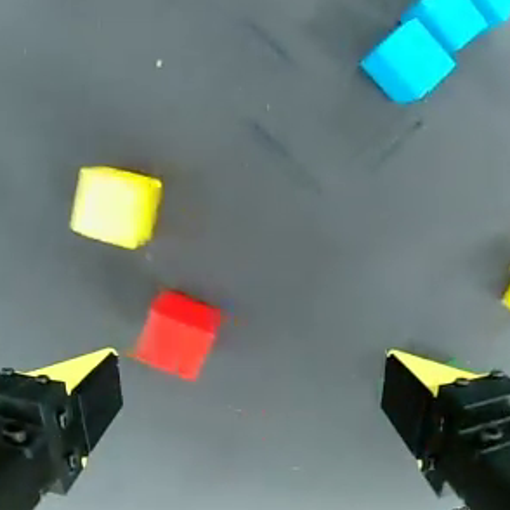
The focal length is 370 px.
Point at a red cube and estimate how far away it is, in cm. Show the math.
Pixel: (183, 326)
Opposite edges: (147, 322), (210, 346)
Size in the image = √((210 - 147)² + (346 - 322)²) = 67 px
Physical size ≈ 3.3 cm
Depth = focal length · physical size / size in the image = 370 · 3.3 / 67 = 18.2 cm
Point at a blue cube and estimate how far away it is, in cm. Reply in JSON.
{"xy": [410, 63], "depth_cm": 14.5}
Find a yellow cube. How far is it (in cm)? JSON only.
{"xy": [117, 202], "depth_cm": 15.6}
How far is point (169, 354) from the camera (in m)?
0.169
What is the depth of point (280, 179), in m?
0.184
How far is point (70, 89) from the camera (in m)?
0.175
